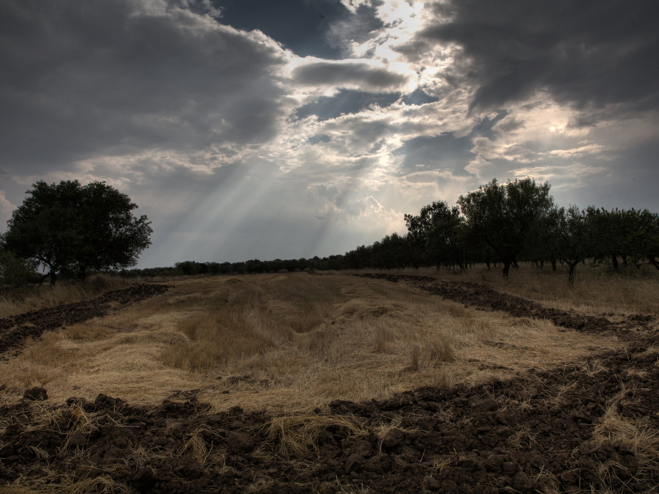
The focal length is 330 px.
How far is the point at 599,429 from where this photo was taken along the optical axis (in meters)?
3.90

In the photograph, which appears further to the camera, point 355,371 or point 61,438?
point 355,371

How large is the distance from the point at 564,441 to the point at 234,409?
4294 millimetres

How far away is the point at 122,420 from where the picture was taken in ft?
15.5

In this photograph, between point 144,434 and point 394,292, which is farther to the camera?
point 394,292

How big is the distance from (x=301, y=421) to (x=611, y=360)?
6.19m

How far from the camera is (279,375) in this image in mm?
6883

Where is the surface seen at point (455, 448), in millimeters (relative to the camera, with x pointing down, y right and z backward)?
(2320, 1449, -3792)

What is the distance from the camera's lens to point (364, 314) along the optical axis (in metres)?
13.3

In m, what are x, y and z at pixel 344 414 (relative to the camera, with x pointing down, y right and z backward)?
(2.41, 0.22, -4.76)

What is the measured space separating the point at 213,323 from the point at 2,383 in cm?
633

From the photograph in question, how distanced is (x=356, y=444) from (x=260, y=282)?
35361 mm

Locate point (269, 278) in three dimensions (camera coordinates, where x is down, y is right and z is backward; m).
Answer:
(4.43, -8.20, -45.78)

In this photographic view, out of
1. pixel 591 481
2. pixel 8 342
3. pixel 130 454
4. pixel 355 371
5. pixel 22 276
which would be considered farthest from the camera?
pixel 22 276

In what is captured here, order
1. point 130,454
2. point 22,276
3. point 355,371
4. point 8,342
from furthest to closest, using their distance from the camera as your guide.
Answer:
point 22,276 > point 8,342 > point 355,371 > point 130,454

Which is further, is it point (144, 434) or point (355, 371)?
point (355, 371)

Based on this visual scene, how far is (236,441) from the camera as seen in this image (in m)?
4.04

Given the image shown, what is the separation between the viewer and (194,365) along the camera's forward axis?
25.3ft

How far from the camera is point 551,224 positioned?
23491 millimetres

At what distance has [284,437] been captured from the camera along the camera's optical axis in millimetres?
4076

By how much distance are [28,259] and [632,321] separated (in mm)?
31166

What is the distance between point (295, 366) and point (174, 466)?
412cm

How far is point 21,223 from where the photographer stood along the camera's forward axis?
22.8 meters
